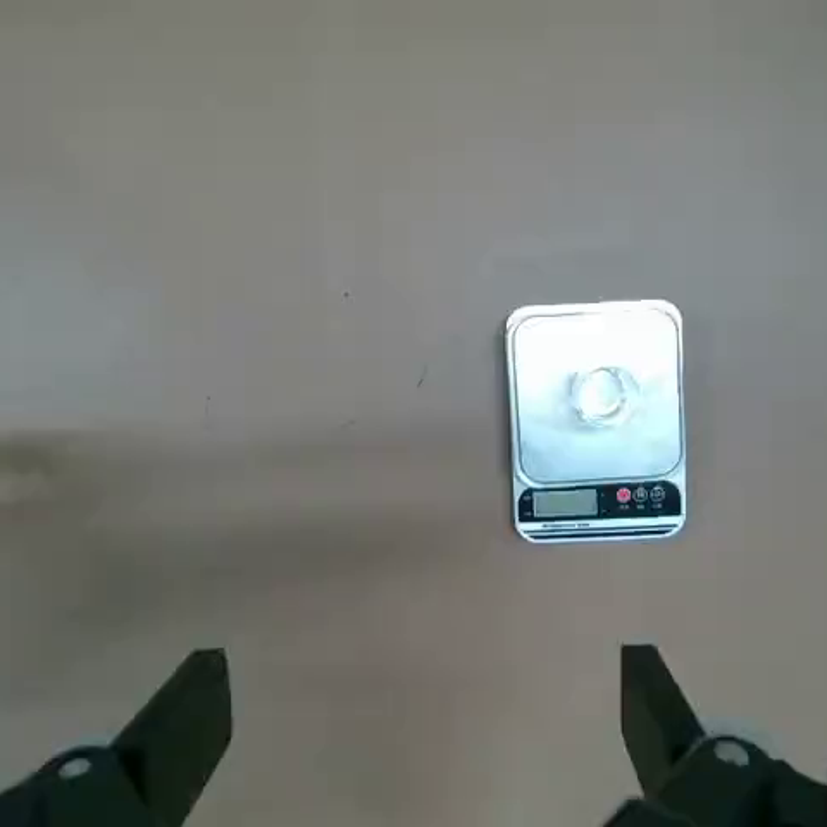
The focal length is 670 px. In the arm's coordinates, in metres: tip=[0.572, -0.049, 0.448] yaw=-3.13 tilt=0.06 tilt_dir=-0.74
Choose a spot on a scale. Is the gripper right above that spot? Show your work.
Scale: pixel (593, 369)
Where the gripper would land: (480, 440)
Offset right in the picture: about 0.095 m
Offset up in the picture: about 0.061 m
Picture right, in the arm's axes = (cos(yaw), sin(yaw)) = (cos(-3.13), sin(-3.13)) = (-1.000, -0.012)
Picture up, in the arm's axes = (-sin(yaw), cos(yaw)) = (0.012, -1.000)
Move = offset right * picture right + offset up * picture up = 0.095 * (-1.000, -0.012) + 0.061 * (0.012, -1.000) = (-0.094, -0.062) m
New position = tip + move = (0.572, -0.049) + (-0.094, -0.062) = (0.478, -0.111) m
Length of the move = sqrt((-0.094)^2 + (-0.062)^2) = 0.113 m
Lined up (within 0.02 m)? 0.113 >= 0.02, so no
